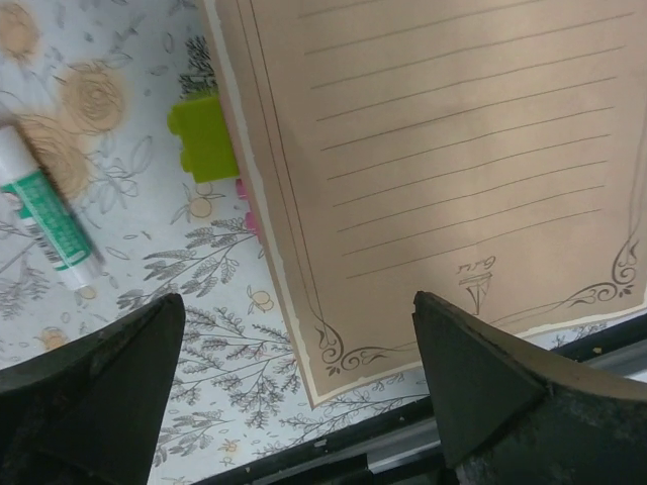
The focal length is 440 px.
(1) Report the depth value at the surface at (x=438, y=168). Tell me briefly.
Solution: The camera is separated from the surface at (x=438, y=168) by 7.5 inches.
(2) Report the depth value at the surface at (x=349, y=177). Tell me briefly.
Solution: The camera is separated from the surface at (x=349, y=177) by 7.1 inches.
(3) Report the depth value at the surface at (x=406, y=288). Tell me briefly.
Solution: The camera is separated from the surface at (x=406, y=288) by 8.2 inches.
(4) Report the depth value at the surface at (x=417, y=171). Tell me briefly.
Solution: The camera is separated from the surface at (x=417, y=171) by 7.4 inches.
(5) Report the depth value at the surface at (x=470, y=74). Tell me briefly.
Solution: The camera is separated from the surface at (x=470, y=74) by 7.1 inches.
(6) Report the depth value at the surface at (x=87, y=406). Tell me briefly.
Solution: The camera is separated from the surface at (x=87, y=406) by 3.2 inches.
